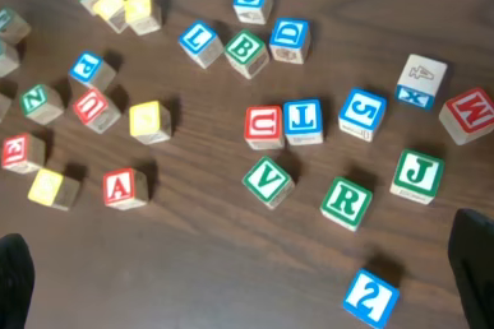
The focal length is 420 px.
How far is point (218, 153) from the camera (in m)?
0.391
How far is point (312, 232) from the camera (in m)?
0.342
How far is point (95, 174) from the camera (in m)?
0.420
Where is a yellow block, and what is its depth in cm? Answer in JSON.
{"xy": [47, 181], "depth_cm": 39.7}
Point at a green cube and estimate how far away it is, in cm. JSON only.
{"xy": [416, 180], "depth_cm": 30.6}
